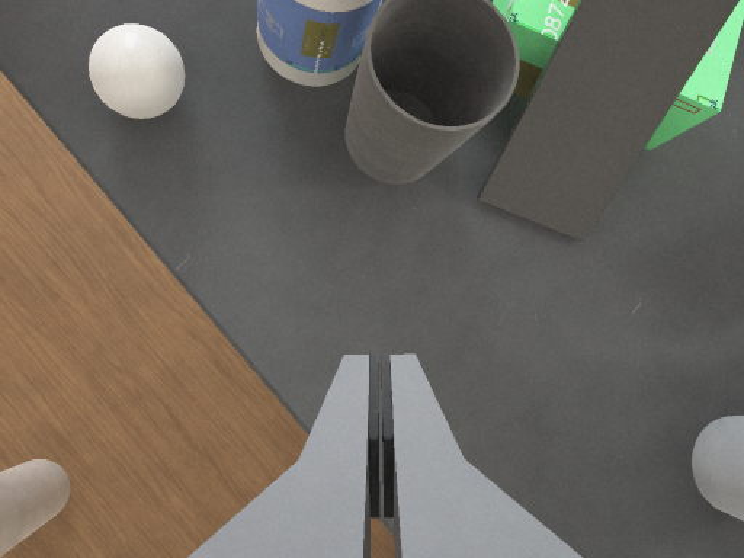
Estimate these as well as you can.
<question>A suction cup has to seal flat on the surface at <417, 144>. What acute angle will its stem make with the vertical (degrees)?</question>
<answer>Approx. 87 degrees.</answer>
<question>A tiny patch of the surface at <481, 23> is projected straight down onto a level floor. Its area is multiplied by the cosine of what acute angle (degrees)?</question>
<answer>Approx. 88 degrees.</answer>
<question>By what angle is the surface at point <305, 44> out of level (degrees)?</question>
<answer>Approx. 90 degrees.</answer>
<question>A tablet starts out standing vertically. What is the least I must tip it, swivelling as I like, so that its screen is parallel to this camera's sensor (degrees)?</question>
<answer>Approx. 77 degrees.</answer>
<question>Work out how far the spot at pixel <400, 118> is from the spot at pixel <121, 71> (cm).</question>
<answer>Approx. 12 cm.</answer>
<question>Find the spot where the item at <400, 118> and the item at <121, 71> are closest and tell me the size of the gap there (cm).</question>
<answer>Approx. 7 cm.</answer>
